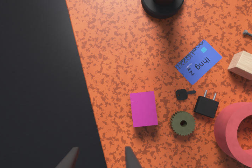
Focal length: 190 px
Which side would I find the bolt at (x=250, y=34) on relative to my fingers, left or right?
From what I can see, right.

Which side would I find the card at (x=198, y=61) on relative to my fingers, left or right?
From what I can see, right.

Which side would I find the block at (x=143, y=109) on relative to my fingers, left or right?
From what I can see, right.

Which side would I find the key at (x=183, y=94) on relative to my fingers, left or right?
From what I can see, right.

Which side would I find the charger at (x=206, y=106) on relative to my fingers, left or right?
From what I can see, right.

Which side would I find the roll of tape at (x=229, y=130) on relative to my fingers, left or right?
From what I can see, right.

